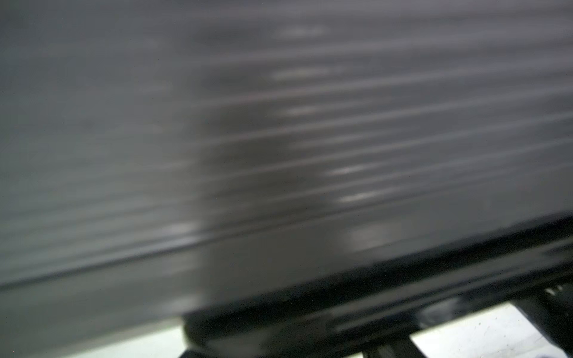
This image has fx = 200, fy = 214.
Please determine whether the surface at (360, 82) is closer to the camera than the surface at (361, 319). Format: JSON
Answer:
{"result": true}
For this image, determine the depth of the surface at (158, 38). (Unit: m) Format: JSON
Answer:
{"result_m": 0.039}
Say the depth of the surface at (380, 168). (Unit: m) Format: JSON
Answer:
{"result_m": 0.062}
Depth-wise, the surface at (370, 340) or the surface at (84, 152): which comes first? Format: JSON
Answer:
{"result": "surface at (84, 152)"}
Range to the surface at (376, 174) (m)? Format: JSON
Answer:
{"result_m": 0.062}
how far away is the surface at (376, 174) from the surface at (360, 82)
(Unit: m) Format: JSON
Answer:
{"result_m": 0.026}
